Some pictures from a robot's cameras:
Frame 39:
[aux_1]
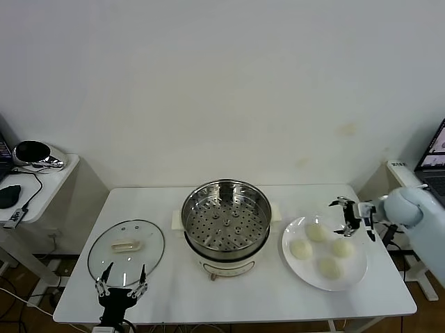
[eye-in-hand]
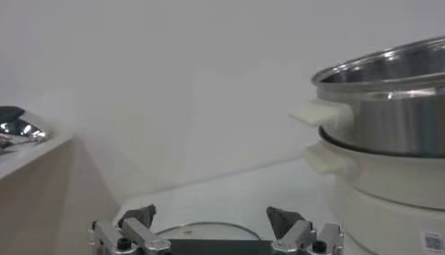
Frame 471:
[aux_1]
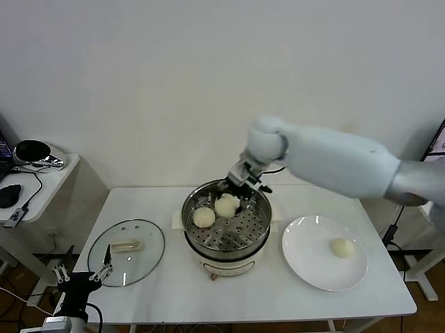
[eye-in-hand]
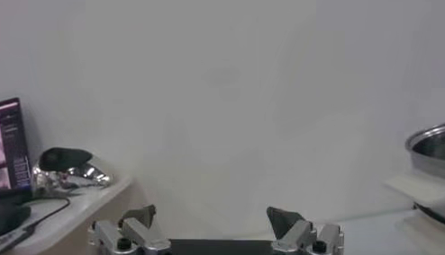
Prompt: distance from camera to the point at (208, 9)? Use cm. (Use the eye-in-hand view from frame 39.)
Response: 66.2 cm

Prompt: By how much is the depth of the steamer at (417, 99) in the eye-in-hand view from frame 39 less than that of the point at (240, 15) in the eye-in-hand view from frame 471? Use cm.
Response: 40.9 cm

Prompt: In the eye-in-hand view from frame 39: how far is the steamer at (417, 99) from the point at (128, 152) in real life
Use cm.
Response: 62.0 cm

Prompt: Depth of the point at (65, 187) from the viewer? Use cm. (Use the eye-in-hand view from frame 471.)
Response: 66.7 cm

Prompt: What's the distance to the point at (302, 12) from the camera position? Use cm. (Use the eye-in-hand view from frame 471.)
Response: 66.6 cm

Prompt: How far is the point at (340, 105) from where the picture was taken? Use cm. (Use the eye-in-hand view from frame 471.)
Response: 68.1 cm

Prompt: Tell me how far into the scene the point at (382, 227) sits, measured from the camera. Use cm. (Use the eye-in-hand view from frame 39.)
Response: 33.7 cm

